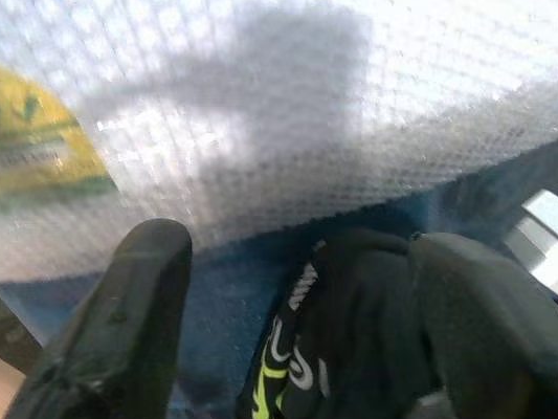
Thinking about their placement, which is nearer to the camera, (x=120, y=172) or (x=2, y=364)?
(x=120, y=172)

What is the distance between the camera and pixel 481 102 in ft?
0.74

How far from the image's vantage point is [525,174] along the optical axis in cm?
31.6

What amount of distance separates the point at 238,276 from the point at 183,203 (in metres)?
0.10

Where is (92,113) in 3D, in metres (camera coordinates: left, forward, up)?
(0.072, 0.159, 0.037)

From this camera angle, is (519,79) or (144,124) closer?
(144,124)

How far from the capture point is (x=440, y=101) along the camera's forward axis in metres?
0.21

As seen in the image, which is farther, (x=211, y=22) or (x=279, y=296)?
(x=279, y=296)

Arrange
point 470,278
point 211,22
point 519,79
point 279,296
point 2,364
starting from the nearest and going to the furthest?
point 470,278 < point 211,22 < point 519,79 < point 279,296 < point 2,364

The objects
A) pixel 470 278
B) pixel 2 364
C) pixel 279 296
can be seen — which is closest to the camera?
pixel 470 278

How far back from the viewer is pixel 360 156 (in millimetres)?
229

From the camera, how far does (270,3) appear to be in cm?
14.7

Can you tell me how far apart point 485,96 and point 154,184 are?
0.18m

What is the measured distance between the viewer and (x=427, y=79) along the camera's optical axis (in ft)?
0.65

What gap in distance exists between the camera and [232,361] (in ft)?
1.20

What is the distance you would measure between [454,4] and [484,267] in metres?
0.14

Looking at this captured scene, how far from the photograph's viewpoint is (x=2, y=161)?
6.46 inches

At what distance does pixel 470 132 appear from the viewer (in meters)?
0.25

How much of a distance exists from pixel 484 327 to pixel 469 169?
0.777ft

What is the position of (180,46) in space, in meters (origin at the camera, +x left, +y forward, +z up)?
(0.036, 0.149, 0.059)

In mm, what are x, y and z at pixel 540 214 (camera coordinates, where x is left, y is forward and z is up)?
(-112, 184, -2)

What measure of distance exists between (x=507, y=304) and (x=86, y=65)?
0.14 meters
